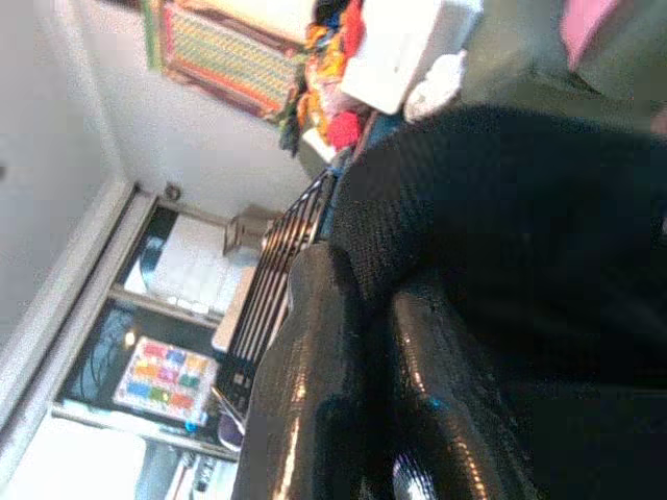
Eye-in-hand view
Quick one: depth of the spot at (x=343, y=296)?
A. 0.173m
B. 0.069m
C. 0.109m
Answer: B.
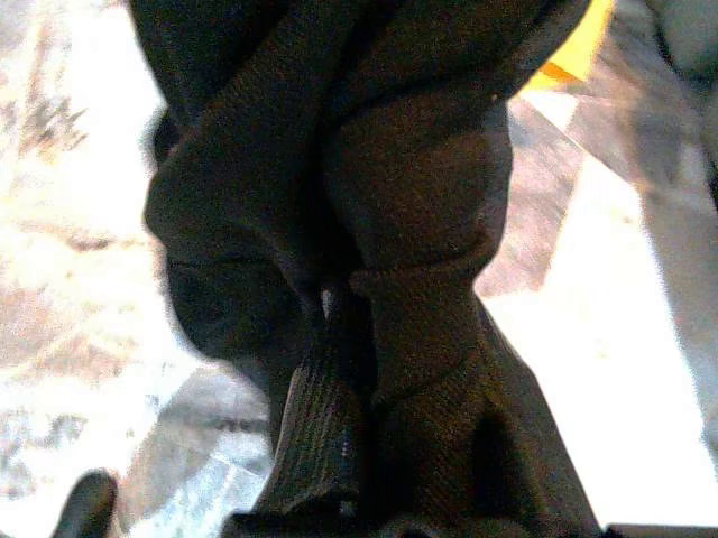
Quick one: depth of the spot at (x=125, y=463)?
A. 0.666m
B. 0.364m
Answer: A.
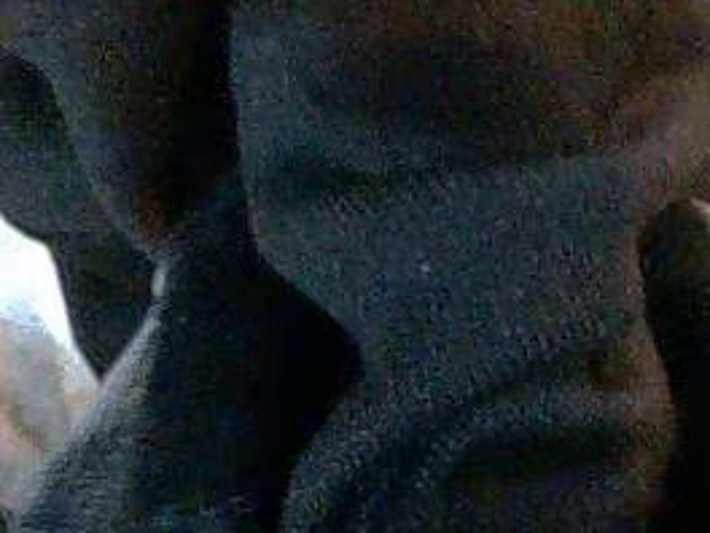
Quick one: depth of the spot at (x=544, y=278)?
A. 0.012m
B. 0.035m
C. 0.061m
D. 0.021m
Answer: C.
